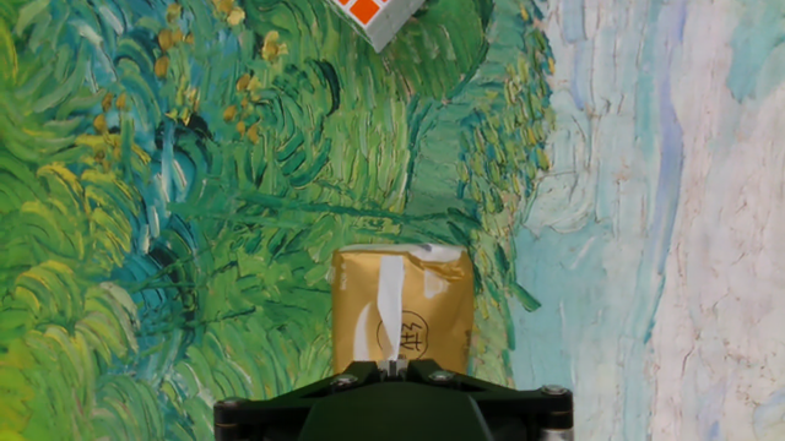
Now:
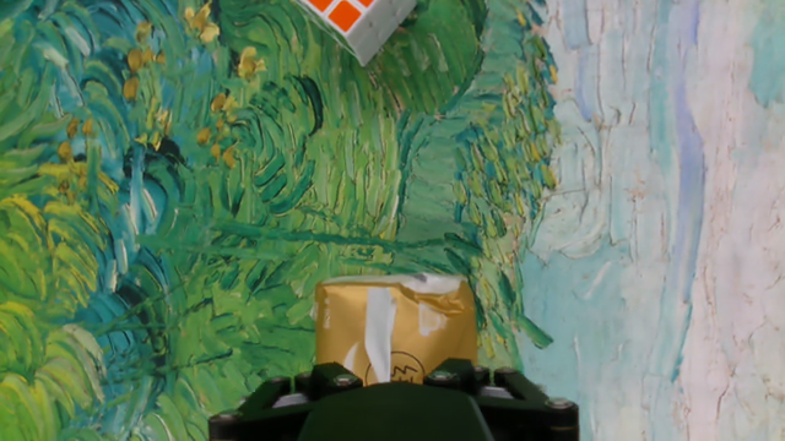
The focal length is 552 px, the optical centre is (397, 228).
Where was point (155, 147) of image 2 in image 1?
[184, 122]
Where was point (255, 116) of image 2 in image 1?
[277, 97]
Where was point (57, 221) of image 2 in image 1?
[93, 187]
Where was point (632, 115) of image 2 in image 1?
[620, 106]
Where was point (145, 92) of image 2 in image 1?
[175, 70]
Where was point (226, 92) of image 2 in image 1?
[250, 73]
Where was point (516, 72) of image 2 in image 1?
[518, 63]
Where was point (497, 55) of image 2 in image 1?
[501, 47]
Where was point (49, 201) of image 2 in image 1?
[86, 169]
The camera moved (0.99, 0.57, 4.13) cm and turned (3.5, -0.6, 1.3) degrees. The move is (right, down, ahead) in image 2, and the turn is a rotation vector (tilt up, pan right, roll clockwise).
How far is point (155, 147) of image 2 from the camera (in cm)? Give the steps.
In image 1: (184, 122)
Lens distortion: small
Without the rotation = (184, 122) rotated by (-3.5, 0.6, -1.3) degrees = (191, 162)
Disparity in x = 191 - 155 = 36 px
Pixels from centre = 191 - 397 = -206 px
Depth = (focal length × move right - pixels from centre × move ahead) / disparity = (552 × 0.99 - (-206) × 4.13) / 36 = (546.48 - (-850.78)) / 36 = 1397.26 / 36 = 38.8 cm
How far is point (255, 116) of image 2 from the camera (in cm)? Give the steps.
In image 1: (277, 97)
Lens distortion: small
Without the rotation = (277, 97) rotated by (-3.5, 0.6, -1.3) degrees = (282, 135)
Disparity in x = 282 - 255 = 27 px
Pixels from centre = 282 - 397 = -115 px
Depth = (focal length × move right - pixels from centre × move ahead) / disparity = (552 × 0.99 - (-115) × 4.13) / 27 = (546.48 - (-474.95)) / 27 = 1021.43 / 27 = 37.8 cm
